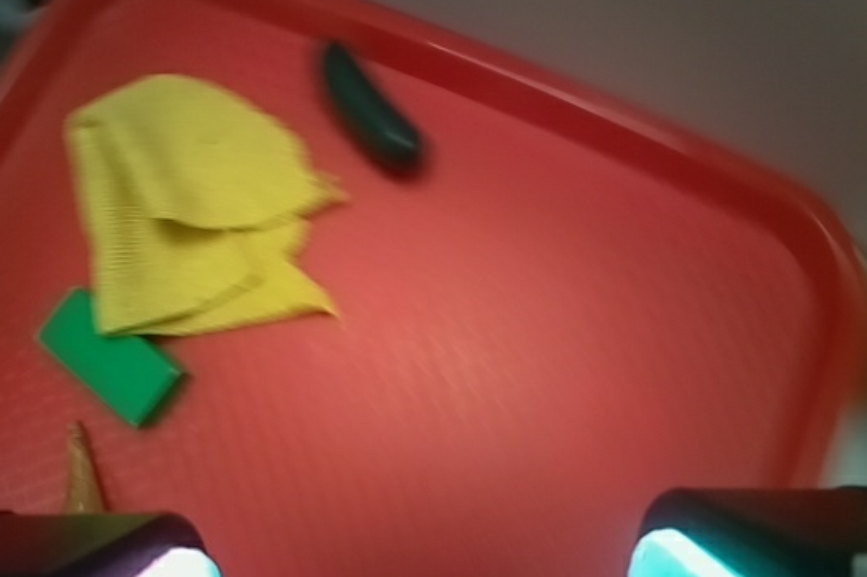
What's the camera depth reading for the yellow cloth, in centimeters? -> 23.2 cm
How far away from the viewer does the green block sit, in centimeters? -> 22.3 cm
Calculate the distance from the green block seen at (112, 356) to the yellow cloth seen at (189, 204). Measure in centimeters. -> 7.3 cm
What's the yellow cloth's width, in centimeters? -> 11.1 cm
